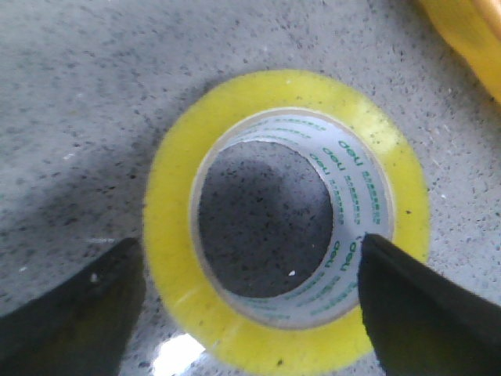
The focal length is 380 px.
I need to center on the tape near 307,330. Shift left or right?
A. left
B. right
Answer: B
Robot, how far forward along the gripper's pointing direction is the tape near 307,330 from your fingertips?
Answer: 1.3 cm.
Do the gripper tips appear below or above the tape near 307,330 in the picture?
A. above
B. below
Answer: A
